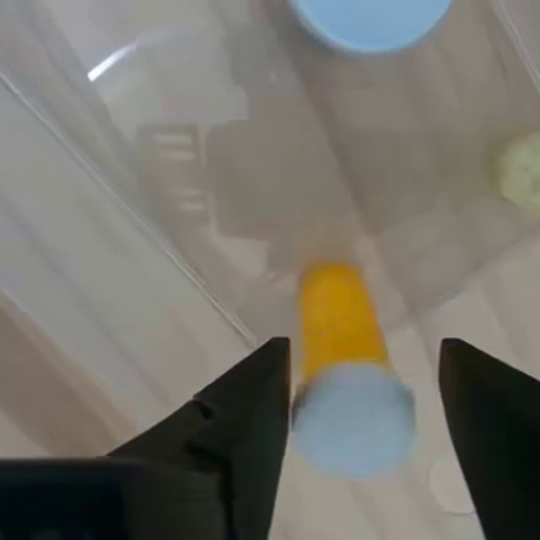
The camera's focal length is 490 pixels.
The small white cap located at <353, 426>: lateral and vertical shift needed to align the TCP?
0.5 cm to the left and 1.1 cm down.
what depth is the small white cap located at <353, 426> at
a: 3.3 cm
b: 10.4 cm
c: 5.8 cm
b
